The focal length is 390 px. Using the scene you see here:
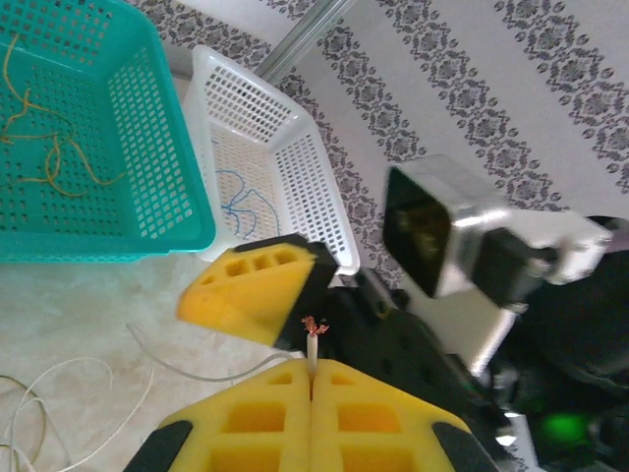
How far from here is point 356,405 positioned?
0.235 ft

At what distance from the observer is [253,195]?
2.127ft

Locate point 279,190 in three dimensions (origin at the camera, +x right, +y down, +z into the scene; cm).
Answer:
(-5.2, -8.9, 70.8)

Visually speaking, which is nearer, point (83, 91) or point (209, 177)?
point (209, 177)

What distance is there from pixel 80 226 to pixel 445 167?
39.2 cm

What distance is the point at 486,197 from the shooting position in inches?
5.00

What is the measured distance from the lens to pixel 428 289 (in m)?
0.143

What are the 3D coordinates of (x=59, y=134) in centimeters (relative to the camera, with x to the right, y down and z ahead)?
(-28.5, -12.1, 43.9)

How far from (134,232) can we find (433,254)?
39.4 centimetres

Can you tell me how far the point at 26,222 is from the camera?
36.8 cm

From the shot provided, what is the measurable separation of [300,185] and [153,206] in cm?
30.9

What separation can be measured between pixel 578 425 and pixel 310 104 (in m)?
0.723

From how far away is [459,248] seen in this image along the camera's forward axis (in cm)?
12.7

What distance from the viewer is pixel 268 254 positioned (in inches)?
7.21

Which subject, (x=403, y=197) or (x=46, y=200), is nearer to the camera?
(x=403, y=197)

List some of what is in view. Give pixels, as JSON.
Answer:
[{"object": "yellow cable", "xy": [45, 133]}, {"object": "whitish cable", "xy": [313, 342]}]

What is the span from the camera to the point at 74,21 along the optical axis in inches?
18.20

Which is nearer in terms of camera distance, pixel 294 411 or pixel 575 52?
pixel 294 411
